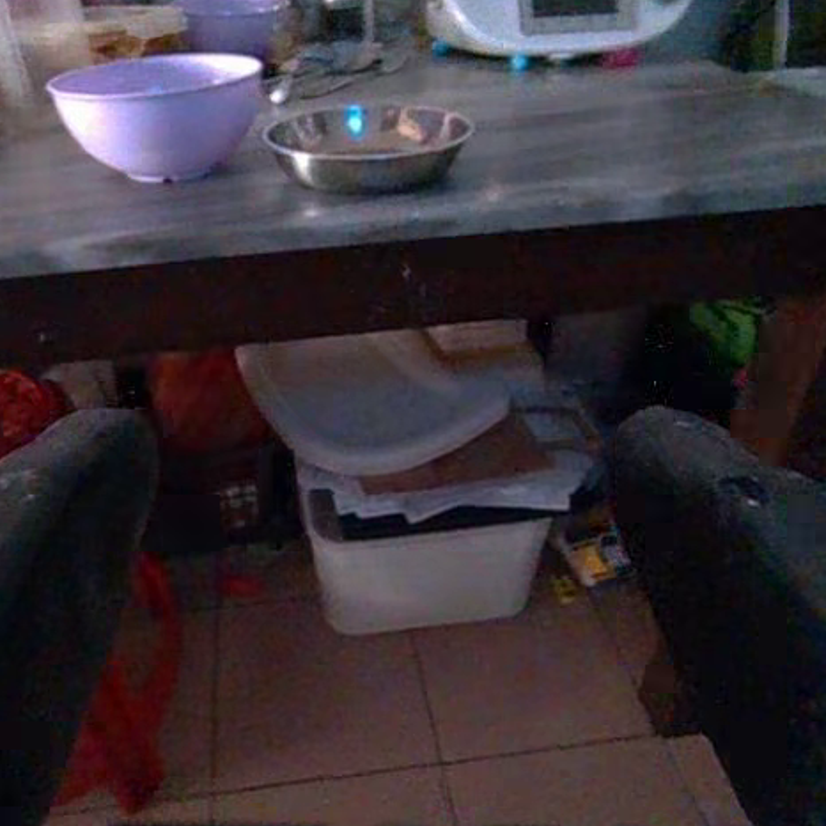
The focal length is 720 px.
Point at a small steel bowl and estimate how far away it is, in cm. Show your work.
Position in the image: (346, 169)
Edge pixels: (270, 148), (459, 148)
Span in pixels = 459 - 270 = 189 px
True span ≈ 11.0 cm
Distance = focal length * true span / span in pixels = 720 * 11.0 / 189 = 41.9 cm
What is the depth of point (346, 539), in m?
0.855
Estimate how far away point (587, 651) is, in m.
0.969
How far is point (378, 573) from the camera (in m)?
0.899
